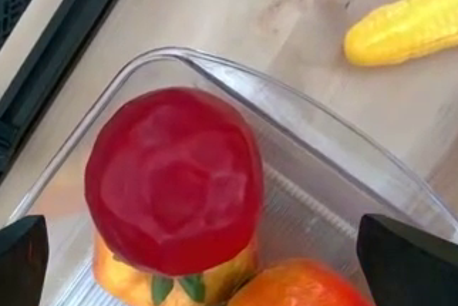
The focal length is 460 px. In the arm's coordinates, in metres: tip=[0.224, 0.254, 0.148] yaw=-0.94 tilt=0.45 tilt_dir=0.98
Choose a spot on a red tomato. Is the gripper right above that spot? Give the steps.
Red tomato: pixel (174, 177)
Going straight down, the gripper lands at: (213, 226)
Gap right in the picture ≈ -0.012 m
Gap up in the picture ≈ 0.015 m
Picture right, in the arm's axes = (cos(yaw), sin(yaw)) = (cos(-0.94), sin(-0.94)) = (0.590, -0.808)
Picture up, in the arm's axes = (-sin(yaw), cos(yaw)) = (0.808, 0.590)
Move = gap right * picture right + gap up * picture up = -0.012 * (0.590, -0.808) + 0.015 * (0.808, 0.590) = (0.005, 0.019) m
New position = tip + move = (0.224, 0.254) + (0.005, 0.019) = (0.229, 0.273) m
Distance to move = sqrt(0.005^2 + 0.019^2) = 0.01965 m
Lined up (within 0.02 m)? 0.01965 < 0.02, so yes
